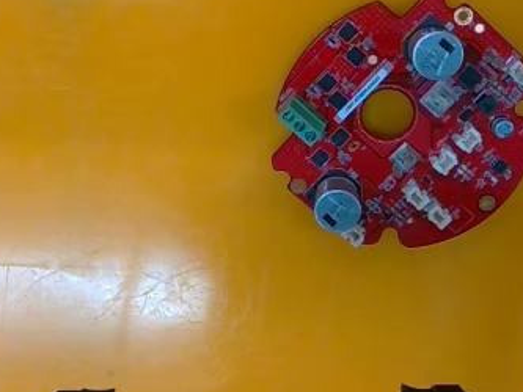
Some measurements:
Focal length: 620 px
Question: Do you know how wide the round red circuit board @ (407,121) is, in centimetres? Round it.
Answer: 9 centimetres.

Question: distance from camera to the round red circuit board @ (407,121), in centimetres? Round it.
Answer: 23 centimetres.

